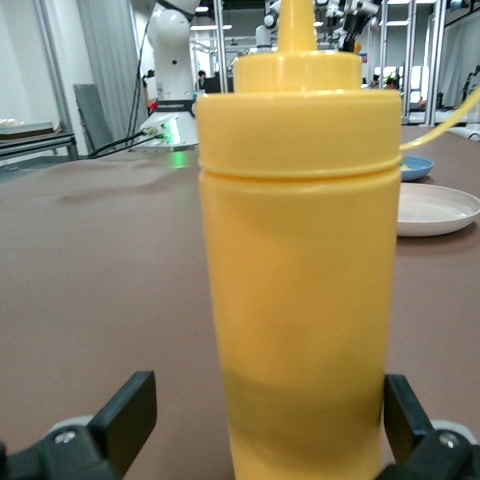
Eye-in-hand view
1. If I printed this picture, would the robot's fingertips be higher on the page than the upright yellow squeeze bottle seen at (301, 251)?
No.
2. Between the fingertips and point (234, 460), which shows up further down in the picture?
Point (234, 460).
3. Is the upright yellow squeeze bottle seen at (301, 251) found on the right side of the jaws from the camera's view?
Yes.
